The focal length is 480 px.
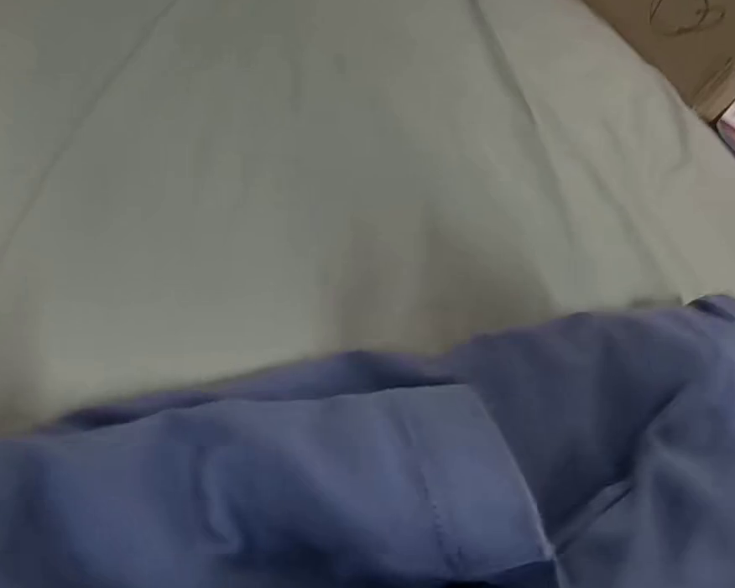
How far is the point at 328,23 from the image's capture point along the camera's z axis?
0.888ft

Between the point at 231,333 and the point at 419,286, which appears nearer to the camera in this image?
the point at 231,333

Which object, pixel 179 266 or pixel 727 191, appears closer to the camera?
pixel 179 266

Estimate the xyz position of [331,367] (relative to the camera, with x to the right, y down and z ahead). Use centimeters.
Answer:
(-1.0, 2.0, 13.3)

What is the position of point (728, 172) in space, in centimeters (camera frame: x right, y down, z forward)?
(40.6, -16.7, 44.4)

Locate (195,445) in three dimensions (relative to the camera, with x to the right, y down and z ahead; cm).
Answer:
(-4.0, 3.2, 10.2)

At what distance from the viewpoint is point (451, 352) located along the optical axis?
0.489ft

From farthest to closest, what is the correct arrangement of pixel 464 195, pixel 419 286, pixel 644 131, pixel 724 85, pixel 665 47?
pixel 665 47
pixel 724 85
pixel 644 131
pixel 464 195
pixel 419 286

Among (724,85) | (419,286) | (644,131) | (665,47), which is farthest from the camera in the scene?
(665,47)

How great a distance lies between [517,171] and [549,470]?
16.0 cm

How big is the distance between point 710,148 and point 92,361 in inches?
24.50

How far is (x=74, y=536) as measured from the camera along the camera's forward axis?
0.084 m

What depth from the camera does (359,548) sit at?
0.303 feet

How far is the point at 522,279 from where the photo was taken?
186 mm

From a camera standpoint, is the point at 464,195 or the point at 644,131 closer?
the point at 464,195

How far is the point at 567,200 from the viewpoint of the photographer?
0.237 meters

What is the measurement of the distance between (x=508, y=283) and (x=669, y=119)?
0.421 meters

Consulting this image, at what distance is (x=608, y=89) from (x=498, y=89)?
0.188m

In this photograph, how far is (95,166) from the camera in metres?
0.156

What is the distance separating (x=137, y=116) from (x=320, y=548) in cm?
17.3

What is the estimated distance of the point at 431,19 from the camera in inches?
13.05

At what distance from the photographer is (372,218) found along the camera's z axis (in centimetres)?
17.8
